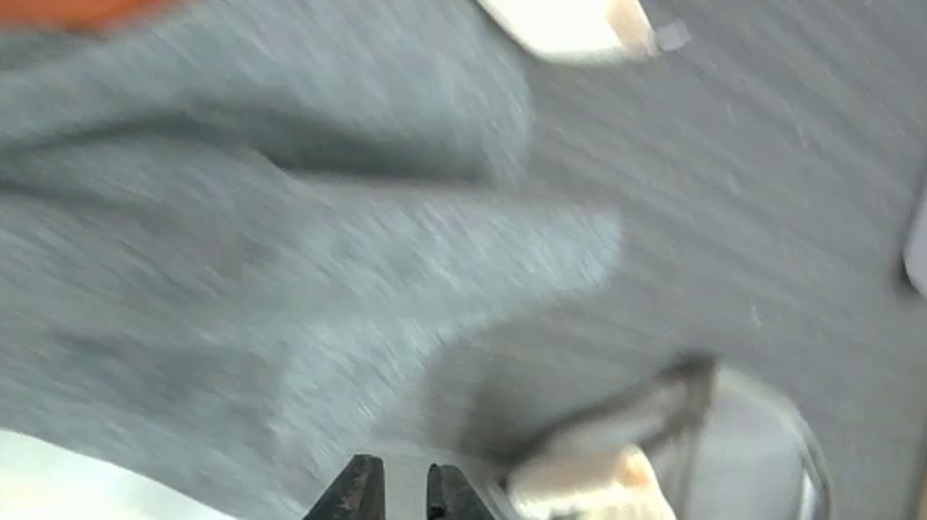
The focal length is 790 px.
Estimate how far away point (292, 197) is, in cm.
15.9
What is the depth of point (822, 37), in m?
0.294
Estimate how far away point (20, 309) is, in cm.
16.3
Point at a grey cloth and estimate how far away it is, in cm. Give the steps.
Pixel: (137, 241)
Edge pixels: (58, 31), (183, 489)
Apparent span = sqrt((183 - 58)**2 + (489 - 31)**2) = 475 px
Physical span ~ 10.3 cm
Distance = focal length * physical span / apparent span = 790 * 10.3 / 475 = 17.1 cm
